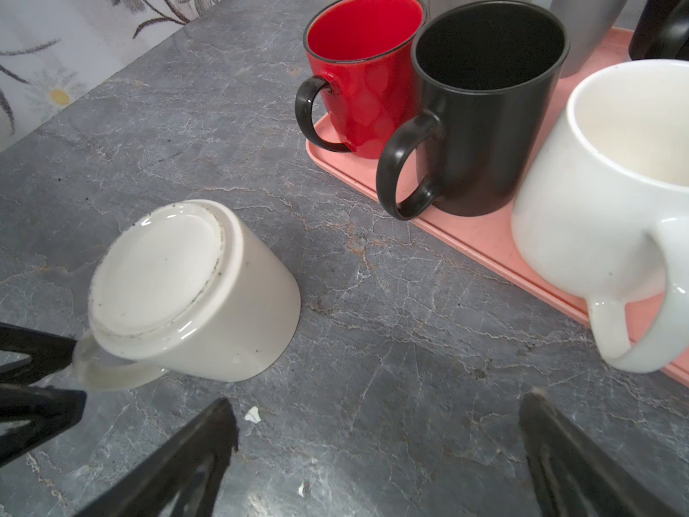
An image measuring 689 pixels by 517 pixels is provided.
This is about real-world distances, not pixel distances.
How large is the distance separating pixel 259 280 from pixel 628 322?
212mm

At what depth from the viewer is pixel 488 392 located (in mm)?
161

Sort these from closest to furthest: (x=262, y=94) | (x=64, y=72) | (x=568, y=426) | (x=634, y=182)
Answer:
(x=568, y=426)
(x=634, y=182)
(x=262, y=94)
(x=64, y=72)

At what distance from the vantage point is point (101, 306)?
154 millimetres

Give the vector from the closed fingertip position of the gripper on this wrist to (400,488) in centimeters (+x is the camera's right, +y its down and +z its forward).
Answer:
(2.1, 6.6, 5.9)

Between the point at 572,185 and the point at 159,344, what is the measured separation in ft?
0.650

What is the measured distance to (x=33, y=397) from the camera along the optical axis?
13.4 cm

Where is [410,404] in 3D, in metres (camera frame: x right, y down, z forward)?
(0.040, 0.080, 0.170)

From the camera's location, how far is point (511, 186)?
19.0cm

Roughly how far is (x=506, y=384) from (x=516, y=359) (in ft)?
0.049

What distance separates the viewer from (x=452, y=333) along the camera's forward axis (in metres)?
0.180

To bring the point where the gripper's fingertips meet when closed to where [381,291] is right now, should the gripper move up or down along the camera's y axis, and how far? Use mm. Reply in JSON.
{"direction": "up", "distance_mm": 26}

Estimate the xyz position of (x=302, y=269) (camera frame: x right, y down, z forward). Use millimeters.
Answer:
(-31, 8, 230)

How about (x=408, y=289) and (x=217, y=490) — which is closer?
(x=217, y=490)

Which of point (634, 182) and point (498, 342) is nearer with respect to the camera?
point (634, 182)

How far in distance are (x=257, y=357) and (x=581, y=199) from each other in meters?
0.190

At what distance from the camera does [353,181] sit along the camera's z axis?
0.773 feet

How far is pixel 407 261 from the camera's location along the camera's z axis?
8.25 inches

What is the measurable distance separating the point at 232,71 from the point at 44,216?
257mm

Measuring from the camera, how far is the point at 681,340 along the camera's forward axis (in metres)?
0.098

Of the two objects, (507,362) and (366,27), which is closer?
(507,362)

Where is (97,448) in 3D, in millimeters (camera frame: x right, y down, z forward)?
(-157, 114, 211)

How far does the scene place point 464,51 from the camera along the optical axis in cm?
17.6

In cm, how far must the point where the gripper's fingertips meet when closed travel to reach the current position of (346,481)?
9.5

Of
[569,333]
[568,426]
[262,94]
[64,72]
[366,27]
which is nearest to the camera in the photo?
[568,426]

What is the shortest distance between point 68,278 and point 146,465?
0.974 feet

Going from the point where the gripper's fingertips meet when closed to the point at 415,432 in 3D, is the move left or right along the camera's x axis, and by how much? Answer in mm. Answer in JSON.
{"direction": "right", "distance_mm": 31}
